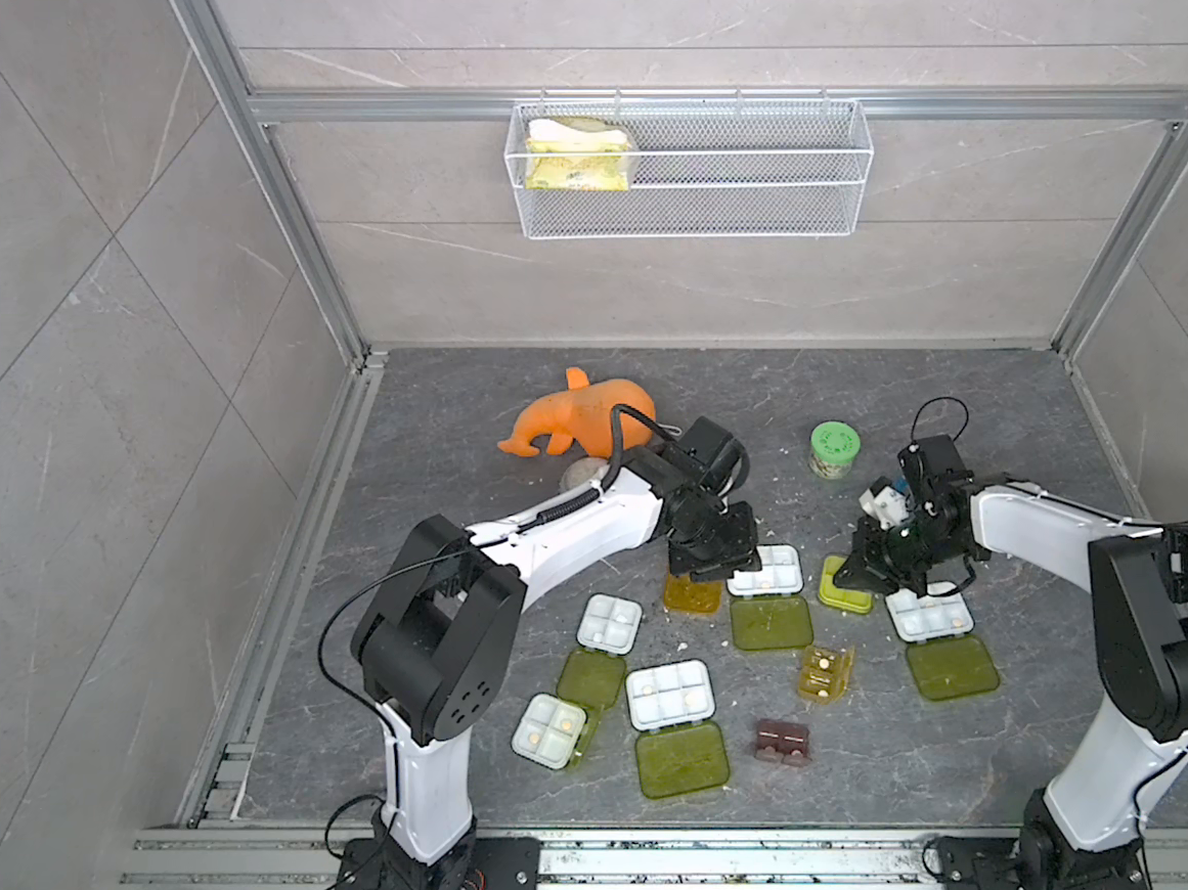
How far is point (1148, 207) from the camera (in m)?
1.032
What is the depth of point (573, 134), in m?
0.875
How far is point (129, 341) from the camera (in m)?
0.764
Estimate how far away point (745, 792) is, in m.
0.807
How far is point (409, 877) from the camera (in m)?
0.647
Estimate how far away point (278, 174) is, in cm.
99.5
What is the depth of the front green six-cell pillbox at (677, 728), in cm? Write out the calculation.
Edge pixels: (638, 737), (716, 720)
True size ≈ 9.0 cm
Size in pixels = sqrt((716 - 638)^2 + (737 - 720)^2) = 80 px
Focal length ≈ 750 px
Distance = focal length * true size / size in pixels = 750 * 9.0 / 80 = 84.4 cm
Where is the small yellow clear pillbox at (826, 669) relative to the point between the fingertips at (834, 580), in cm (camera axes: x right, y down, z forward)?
-2.1, 9.4, -5.2
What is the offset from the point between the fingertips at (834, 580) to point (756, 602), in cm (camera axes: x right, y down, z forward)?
-9.8, 2.8, 0.2
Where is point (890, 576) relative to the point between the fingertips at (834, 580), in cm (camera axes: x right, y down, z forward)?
4.5, -2.5, -9.0
